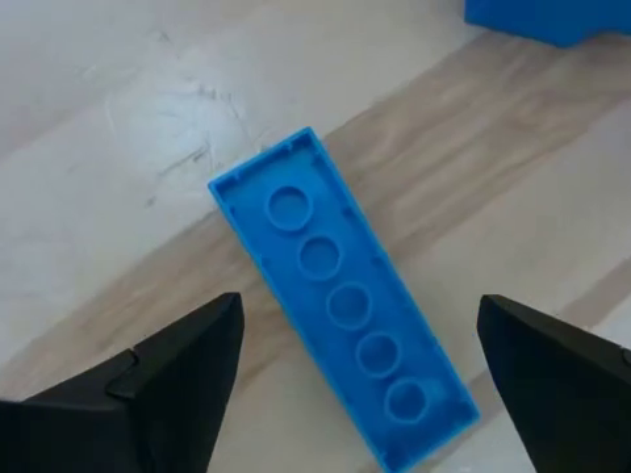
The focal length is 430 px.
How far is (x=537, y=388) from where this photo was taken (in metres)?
0.081

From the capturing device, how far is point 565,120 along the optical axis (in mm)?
140

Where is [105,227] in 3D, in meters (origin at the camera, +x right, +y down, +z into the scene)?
(-0.060, -0.002, 0.124)

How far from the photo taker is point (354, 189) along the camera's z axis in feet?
0.434

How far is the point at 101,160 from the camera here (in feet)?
0.407

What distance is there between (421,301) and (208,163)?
7.8 centimetres

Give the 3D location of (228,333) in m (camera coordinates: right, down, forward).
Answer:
(-0.019, 0.021, 0.093)

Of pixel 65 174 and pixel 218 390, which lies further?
pixel 65 174

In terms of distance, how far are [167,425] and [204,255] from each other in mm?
66

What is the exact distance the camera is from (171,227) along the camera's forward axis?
126 millimetres

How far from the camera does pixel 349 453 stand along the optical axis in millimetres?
132

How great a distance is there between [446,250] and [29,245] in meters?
0.123

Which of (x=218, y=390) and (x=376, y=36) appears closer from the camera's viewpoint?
(x=218, y=390)

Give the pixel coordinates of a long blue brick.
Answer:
(345, 301)

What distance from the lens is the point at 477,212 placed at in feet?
0.448

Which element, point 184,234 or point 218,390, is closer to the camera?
point 218,390

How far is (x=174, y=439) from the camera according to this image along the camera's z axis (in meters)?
0.070

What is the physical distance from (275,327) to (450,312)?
5.6 cm
